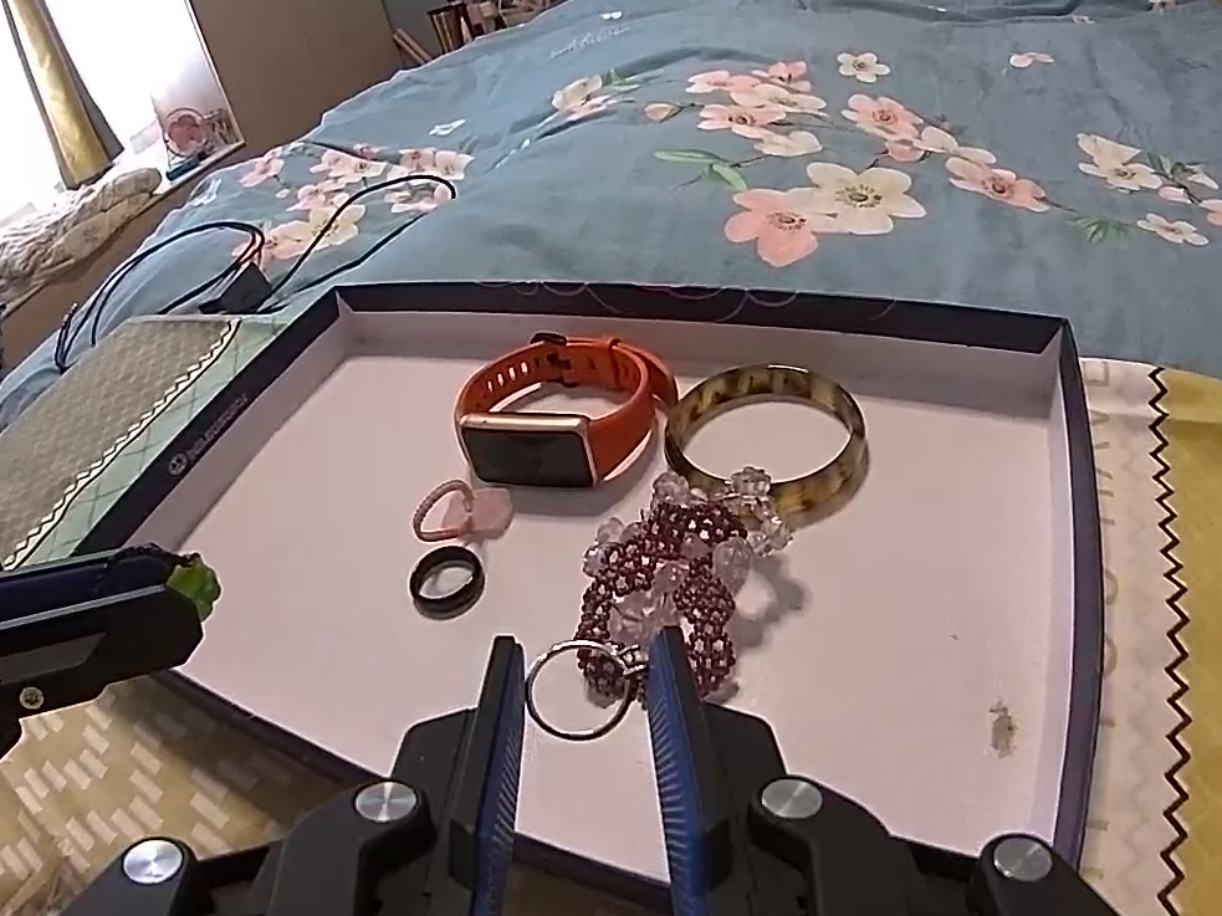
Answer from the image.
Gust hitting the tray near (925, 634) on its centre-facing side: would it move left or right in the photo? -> right
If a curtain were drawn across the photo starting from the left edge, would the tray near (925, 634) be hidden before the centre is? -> no
